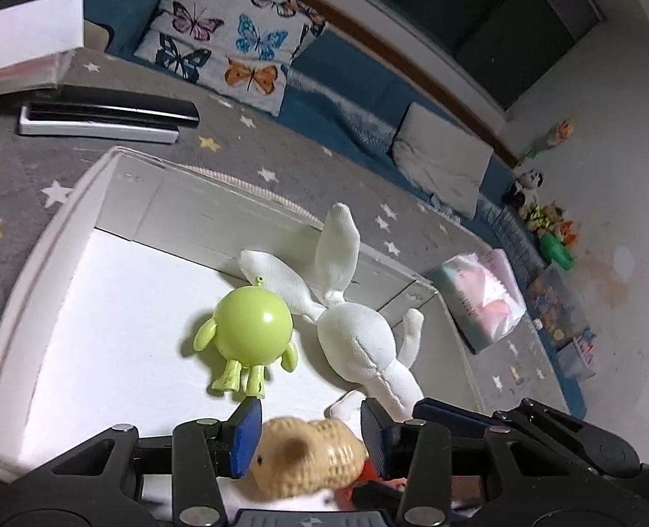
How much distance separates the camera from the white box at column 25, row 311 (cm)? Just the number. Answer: 11.3
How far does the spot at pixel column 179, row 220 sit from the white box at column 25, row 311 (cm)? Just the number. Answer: 14.2
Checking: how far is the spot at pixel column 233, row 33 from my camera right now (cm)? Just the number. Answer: 126.8
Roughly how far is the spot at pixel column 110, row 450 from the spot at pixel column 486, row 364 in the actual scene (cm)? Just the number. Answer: 47.6
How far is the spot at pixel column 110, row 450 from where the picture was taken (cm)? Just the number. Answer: 7.5
